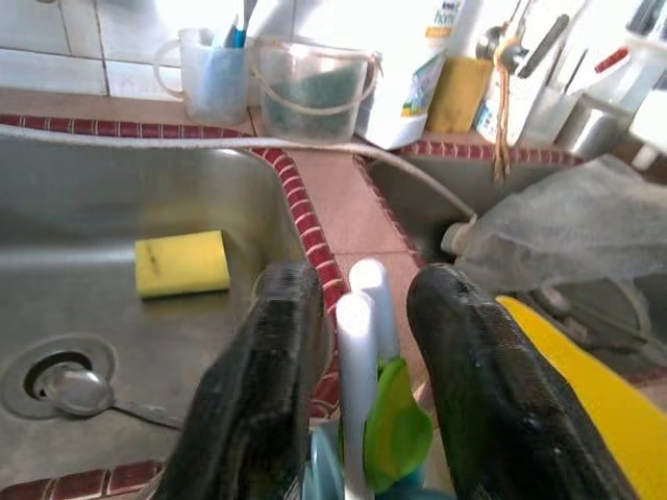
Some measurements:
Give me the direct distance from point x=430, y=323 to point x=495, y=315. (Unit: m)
0.018 m

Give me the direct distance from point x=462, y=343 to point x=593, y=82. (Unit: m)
0.629 m

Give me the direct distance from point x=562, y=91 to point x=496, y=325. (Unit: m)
0.569 m

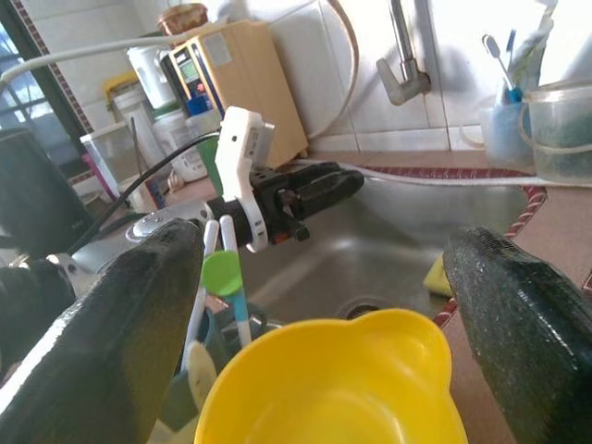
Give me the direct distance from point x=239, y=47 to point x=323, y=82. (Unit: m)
0.164 m

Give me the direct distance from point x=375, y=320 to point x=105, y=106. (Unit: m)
1.182 m

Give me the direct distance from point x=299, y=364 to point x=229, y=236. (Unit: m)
0.084 m

